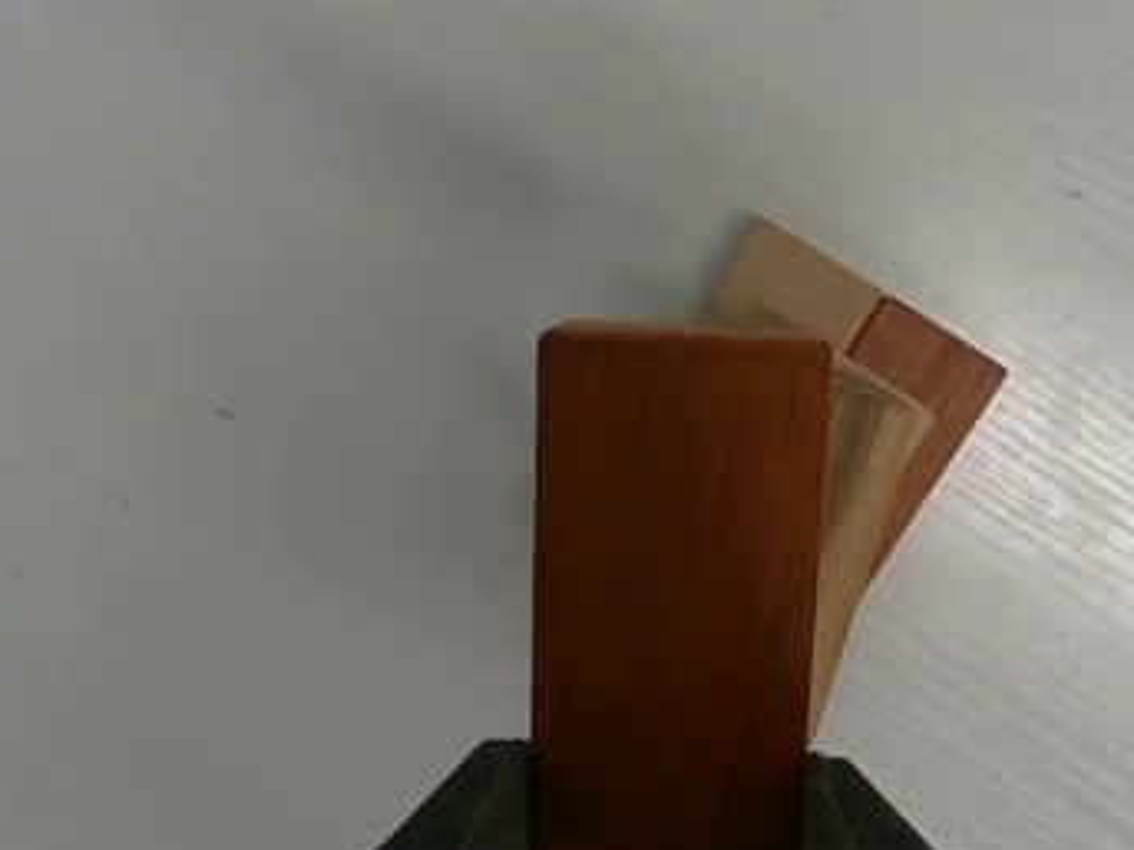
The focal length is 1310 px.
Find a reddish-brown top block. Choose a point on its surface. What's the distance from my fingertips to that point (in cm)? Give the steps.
Where the fingertips would meet: at (657, 784), depth ≈ 14.9 cm
Reddish-brown top block: at (682, 431), depth ≈ 13.0 cm
Ahead = object depth - fingertip depth = 13.0 - 14.9 = -1.9 cm
Right of the fingertips ≈ 0.3 cm
Down from the fingertips ≈ -3.8 cm
Total distance = √(ahead² + right² + down²) = √((-1.9)² + 0.3² + (-3.8)²) = 4.3 cm
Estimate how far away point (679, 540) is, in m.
0.133
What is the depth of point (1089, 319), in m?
0.273
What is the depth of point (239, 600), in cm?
30.4
